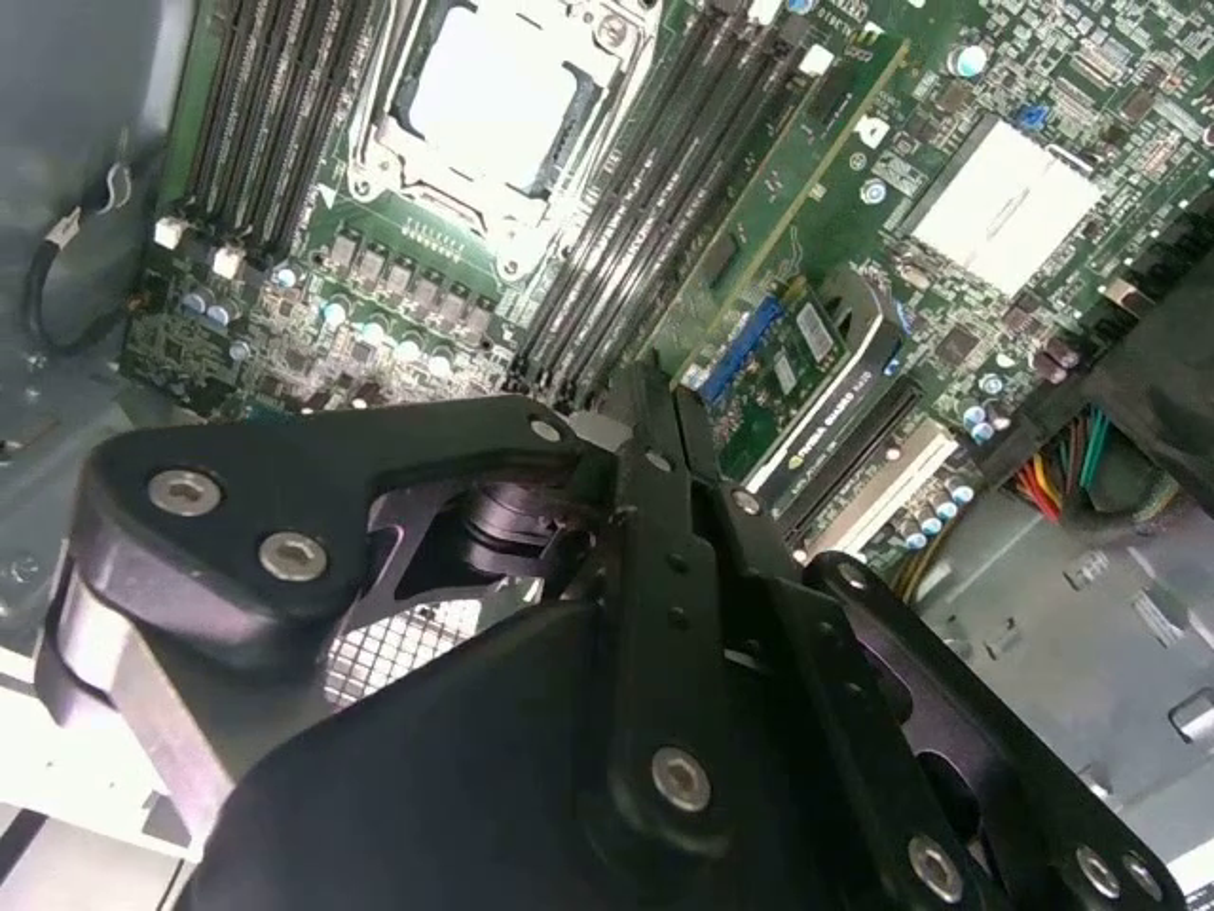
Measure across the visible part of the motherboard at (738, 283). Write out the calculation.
Actual size ~ 35.8 cm
Opposite edges: (141, 283), (1150, 283)
Size in pixels = 1150 - 141 = 1009 px
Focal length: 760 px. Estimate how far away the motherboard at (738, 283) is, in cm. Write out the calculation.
Depth = focal length * actual size / size in pixels = 760 * 35.8 / 1009 = 27.0 cm
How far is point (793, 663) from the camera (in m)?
0.090
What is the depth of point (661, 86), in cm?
23.2
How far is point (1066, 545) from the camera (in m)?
0.260
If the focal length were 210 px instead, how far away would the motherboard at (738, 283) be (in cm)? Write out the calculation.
Depth = focal length * actual size / size in pixels = 210 * 35.8 / 1009 = 7.5 cm
